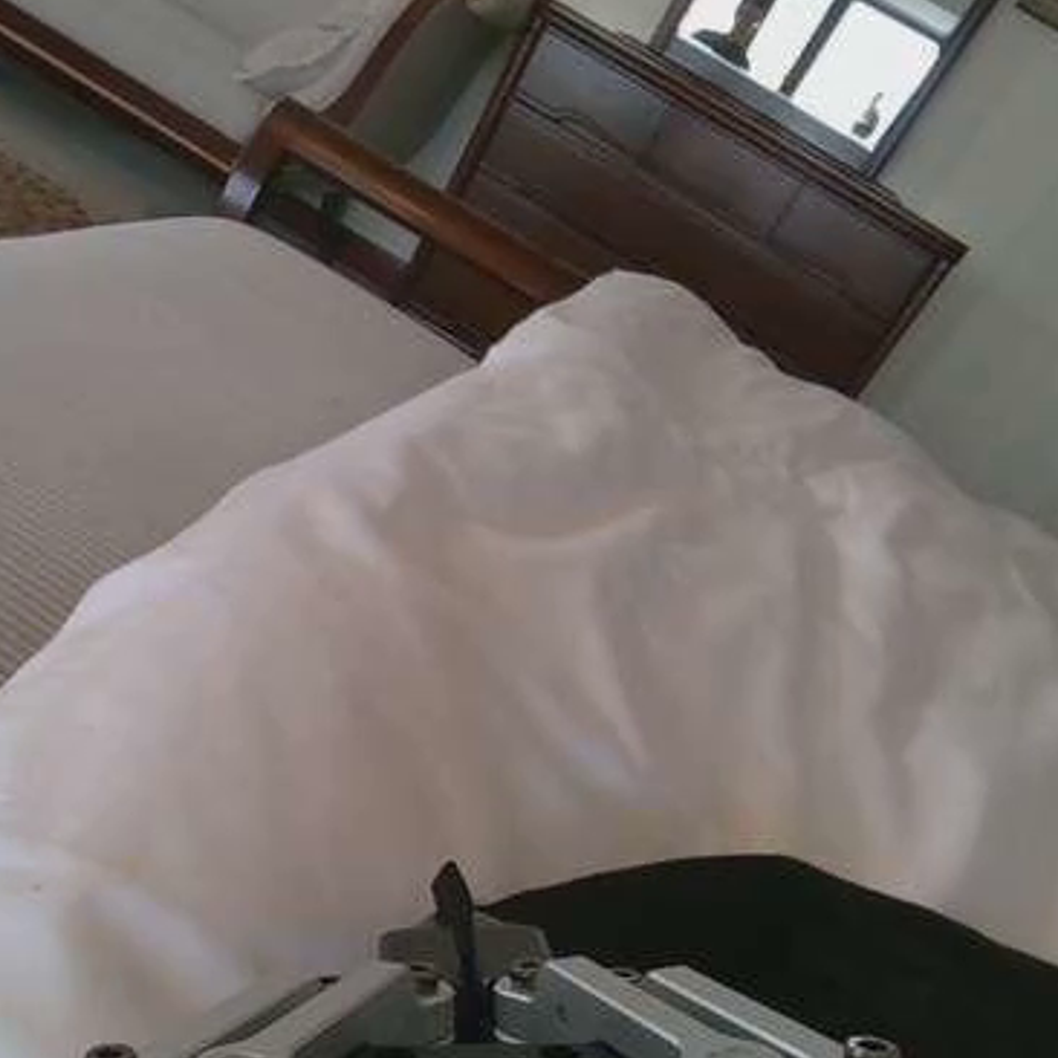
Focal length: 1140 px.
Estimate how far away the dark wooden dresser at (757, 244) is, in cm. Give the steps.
Real span ≈ 113.7 cm
Edges: (494, 93), (903, 328)
Apparent span = √((903 - 494)² + (328 - 93)²) = 472 px
Depth = focal length × real span / apparent span = 1140 × 113.7 / 472 = 274.6 cm
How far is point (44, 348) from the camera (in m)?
0.874
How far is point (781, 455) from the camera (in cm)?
102.6
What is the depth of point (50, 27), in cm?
272.3
